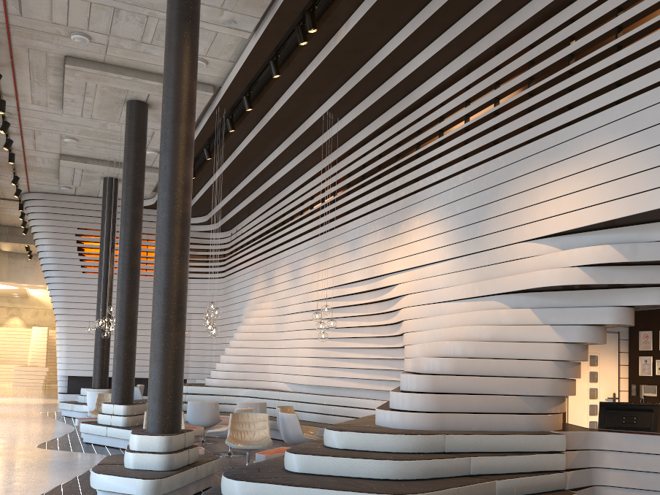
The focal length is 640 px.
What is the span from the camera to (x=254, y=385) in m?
14.0

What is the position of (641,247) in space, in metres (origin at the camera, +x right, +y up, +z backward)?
(2.81, 0.00, -5.85)

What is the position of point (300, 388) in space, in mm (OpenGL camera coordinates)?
(-597, -2829, -12763)

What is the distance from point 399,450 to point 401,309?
4.02 meters

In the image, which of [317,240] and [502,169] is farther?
[317,240]

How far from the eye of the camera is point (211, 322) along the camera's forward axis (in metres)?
11.1

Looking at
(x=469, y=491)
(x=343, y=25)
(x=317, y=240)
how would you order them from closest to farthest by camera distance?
(x=469, y=491)
(x=343, y=25)
(x=317, y=240)

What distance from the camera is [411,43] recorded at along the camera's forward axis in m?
8.50

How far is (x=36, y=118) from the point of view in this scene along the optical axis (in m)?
13.0

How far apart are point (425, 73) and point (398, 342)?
12.9 feet

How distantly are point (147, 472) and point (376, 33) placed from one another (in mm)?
6045

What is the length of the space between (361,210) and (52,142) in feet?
25.3

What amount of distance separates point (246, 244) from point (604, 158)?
41.5 feet

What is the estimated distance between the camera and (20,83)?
11439mm

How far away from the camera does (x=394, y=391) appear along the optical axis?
6.50m

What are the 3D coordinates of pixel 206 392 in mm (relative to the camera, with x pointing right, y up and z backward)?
(-2732, -3206, -14014)

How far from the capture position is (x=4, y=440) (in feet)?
35.5

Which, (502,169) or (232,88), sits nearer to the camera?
(502,169)

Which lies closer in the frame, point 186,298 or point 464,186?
point 186,298

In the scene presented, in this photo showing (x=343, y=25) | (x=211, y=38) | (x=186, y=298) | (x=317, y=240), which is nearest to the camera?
(x=186, y=298)

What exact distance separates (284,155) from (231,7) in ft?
15.0

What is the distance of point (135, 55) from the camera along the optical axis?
33.8 ft

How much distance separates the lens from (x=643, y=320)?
8.80 metres
